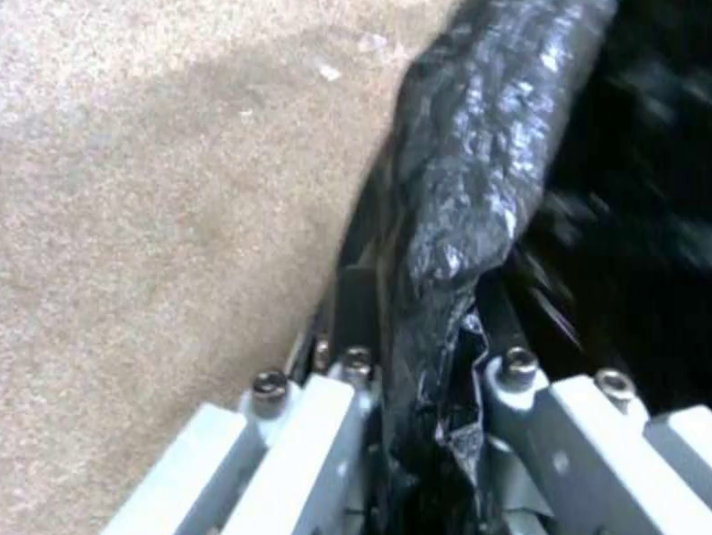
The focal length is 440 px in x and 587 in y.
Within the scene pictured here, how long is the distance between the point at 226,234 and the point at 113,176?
8.6 cm

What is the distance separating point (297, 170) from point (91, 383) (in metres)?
0.202

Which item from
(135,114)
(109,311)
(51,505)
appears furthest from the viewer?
(135,114)

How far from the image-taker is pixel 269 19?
42.6 centimetres

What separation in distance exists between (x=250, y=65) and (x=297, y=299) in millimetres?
169

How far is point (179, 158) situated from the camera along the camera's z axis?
1.159ft

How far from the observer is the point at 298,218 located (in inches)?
15.20

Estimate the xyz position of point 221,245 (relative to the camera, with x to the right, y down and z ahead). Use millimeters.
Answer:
(-106, -13, 351)

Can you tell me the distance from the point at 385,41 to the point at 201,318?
30.4 cm

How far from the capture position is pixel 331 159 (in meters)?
0.416

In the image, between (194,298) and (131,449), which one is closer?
(131,449)

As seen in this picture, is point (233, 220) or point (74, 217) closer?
point (74, 217)

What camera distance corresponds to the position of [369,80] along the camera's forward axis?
46.1 centimetres

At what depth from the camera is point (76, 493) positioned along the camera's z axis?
0.276 m

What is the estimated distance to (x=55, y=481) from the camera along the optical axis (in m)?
0.273

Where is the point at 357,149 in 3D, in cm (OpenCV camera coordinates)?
(0.2, -8.7, 43.2)

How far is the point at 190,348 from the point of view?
1.062ft

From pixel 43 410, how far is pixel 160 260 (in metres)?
0.100

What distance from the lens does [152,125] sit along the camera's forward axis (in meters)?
0.350

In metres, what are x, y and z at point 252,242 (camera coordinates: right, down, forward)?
(-0.084, -0.016, 0.363)

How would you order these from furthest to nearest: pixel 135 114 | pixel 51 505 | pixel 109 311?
pixel 135 114 → pixel 109 311 → pixel 51 505

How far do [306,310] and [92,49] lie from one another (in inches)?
8.85

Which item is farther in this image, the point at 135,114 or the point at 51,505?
the point at 135,114
